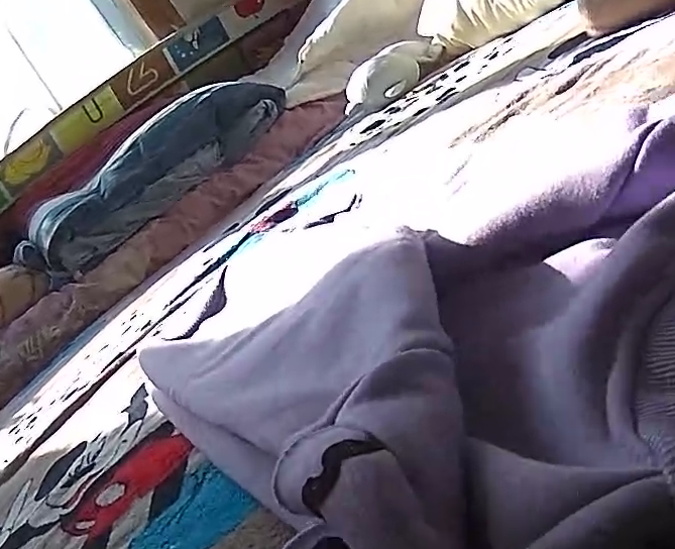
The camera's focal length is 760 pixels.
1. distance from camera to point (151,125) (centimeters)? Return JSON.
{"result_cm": 147.2}
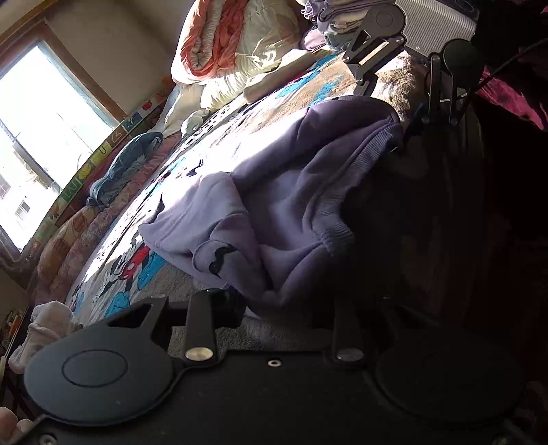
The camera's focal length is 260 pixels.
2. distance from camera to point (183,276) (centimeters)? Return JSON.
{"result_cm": 25.7}
